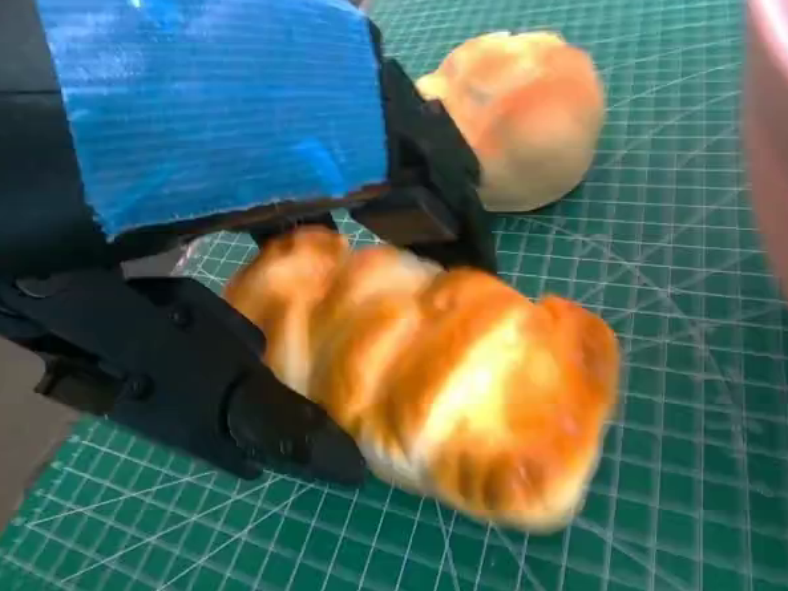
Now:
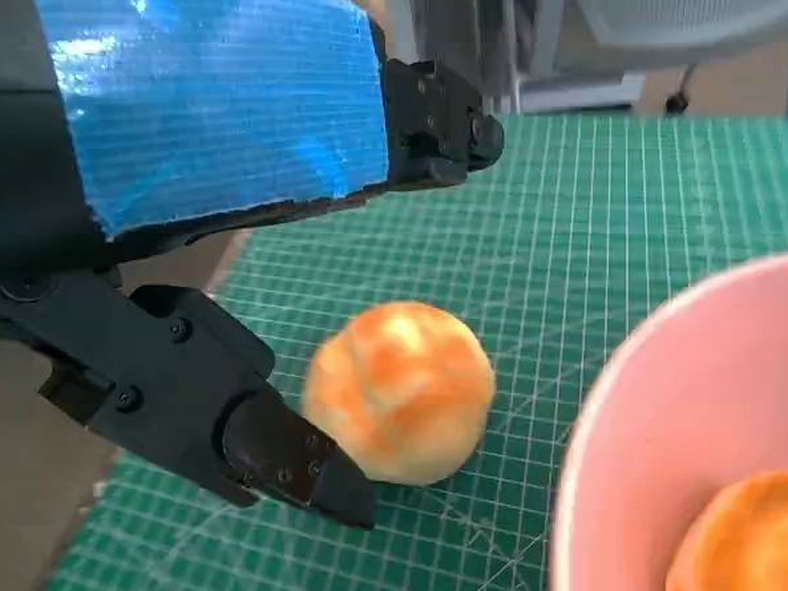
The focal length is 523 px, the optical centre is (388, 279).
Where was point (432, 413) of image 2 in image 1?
[541, 97]
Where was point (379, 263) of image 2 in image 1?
hidden
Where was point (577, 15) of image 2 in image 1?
out of view
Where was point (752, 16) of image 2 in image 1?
out of view
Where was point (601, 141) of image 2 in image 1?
out of view
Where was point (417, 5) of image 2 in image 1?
out of view
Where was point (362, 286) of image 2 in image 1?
hidden
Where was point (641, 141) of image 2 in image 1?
out of view
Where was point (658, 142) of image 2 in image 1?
out of view
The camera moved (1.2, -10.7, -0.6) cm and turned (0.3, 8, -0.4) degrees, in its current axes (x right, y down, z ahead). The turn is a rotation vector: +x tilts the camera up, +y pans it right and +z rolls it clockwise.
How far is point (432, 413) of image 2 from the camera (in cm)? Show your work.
Match in image 1: (541, 97)
Lens distortion: small
With the camera's turn undone = (541, 97) rotated by (-0.3, -8, 0.4) degrees = (465, 106)
Shift in y = 106 - 413 = -307 px
Pixels from centre = 106 - 279 = -173 px
Depth = (focal length × move down - pixels from centre × move ahead) / shift = (523 × (-10.7) - (-173) × (-0.6)) / (-307) = (-5596.1 - 103.8) / (-307) = -5699.9 / (-307) = 18.6 cm
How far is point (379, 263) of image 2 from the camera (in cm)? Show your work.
Match in image 1: hidden, so can't triangulate
Depth ≈ 29.1 cm
